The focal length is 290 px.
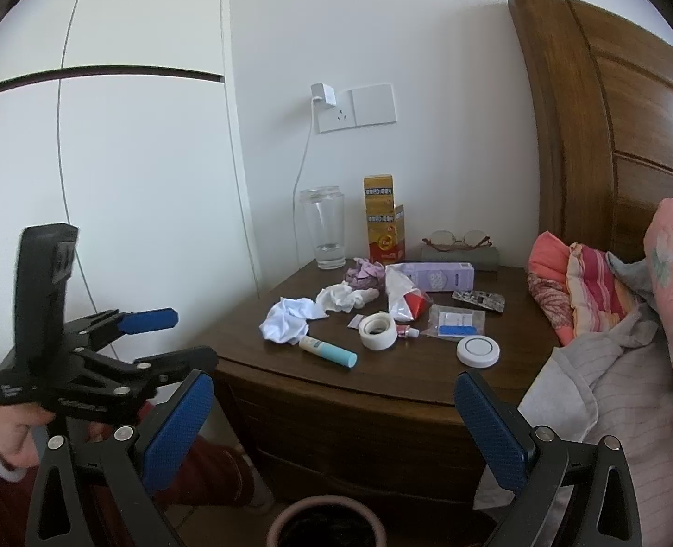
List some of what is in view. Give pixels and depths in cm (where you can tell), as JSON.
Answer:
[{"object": "wooden nightstand", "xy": [328, 379], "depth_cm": 28.0}, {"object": "purple crumpled wrapper", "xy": [365, 270], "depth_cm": 43.9}, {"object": "torn red-white plastic bag", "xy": [399, 298], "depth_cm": 35.3}, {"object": "pink-rimmed bin", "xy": [325, 537]}]

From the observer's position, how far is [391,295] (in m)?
0.369

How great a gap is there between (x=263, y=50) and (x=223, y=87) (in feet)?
0.463

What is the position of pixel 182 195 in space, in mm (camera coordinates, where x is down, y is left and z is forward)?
(-170, 328, 530)

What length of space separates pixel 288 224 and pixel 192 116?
1.185 ft

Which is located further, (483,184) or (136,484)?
(483,184)

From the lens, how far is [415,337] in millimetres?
325

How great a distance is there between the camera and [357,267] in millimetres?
469

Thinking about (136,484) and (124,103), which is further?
(124,103)

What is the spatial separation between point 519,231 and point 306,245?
48.8cm

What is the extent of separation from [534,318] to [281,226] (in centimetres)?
58.7

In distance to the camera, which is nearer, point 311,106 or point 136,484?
point 136,484

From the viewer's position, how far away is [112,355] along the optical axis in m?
0.377

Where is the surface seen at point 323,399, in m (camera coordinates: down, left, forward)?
(0.126, 0.013, 0.266)

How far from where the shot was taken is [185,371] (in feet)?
0.464

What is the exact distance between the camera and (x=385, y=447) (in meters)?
0.271

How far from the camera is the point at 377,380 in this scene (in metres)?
0.271

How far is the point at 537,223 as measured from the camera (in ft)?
1.516
